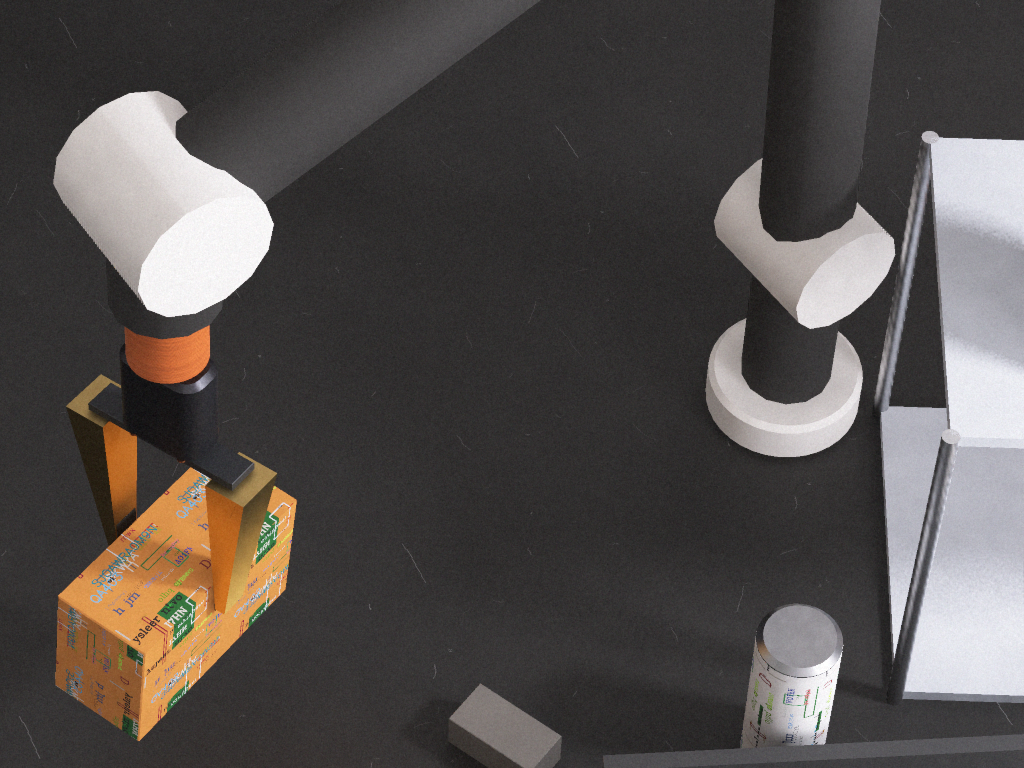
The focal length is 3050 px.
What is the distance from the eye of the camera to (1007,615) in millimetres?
2009

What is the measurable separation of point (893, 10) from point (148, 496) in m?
0.715

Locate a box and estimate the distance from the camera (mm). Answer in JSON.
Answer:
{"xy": [161, 608], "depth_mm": 1767}

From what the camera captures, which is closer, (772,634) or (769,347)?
(772,634)

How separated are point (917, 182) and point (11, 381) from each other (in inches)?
25.60

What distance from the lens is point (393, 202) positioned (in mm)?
2233

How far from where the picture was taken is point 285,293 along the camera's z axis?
2.179m

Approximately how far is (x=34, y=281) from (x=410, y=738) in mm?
467

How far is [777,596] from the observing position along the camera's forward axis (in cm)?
202.7

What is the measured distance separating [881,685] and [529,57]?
0.603 meters

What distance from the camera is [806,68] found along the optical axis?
5.963 feet

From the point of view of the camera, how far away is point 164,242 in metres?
1.546

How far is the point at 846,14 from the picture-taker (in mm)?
1777

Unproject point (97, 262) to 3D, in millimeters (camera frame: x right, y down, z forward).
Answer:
(-298, -87, 2193)

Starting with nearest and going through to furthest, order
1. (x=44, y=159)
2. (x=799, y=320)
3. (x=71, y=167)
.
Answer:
1. (x=71, y=167)
2. (x=799, y=320)
3. (x=44, y=159)

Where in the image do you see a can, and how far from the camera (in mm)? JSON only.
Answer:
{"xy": [792, 678], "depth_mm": 1838}

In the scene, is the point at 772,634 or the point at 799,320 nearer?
the point at 772,634

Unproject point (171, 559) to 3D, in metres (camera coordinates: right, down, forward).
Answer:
(-0.200, 0.103, 1.791)

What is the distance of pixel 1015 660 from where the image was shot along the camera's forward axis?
1.988 meters
